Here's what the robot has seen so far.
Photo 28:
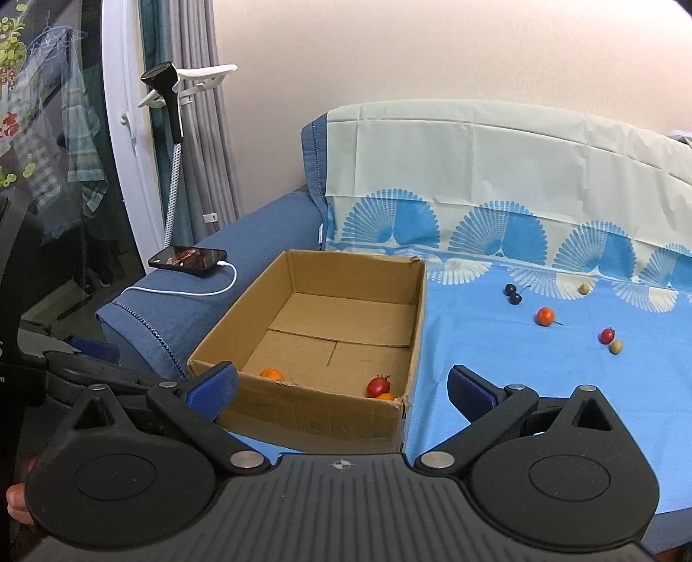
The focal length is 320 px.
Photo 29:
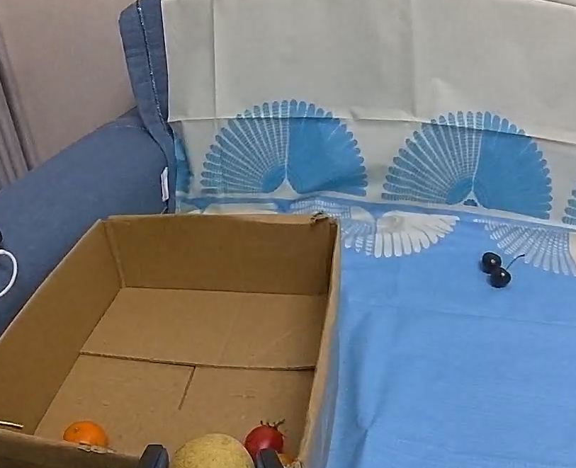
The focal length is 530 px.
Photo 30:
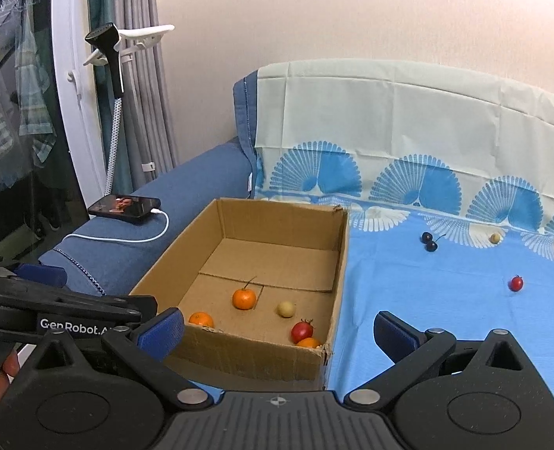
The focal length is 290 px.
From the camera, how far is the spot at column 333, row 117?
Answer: 778 millimetres
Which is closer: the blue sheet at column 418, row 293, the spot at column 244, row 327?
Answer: the spot at column 244, row 327
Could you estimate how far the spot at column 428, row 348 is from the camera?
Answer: 73 millimetres
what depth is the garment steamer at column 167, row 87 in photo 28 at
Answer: 691 millimetres
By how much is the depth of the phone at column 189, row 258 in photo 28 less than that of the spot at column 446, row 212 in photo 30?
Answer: 188 millimetres
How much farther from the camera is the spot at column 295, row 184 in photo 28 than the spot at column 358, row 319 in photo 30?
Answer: 681 millimetres
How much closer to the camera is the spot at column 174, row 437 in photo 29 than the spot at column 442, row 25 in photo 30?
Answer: 208 millimetres
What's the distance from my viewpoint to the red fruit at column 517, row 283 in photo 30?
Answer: 468 millimetres
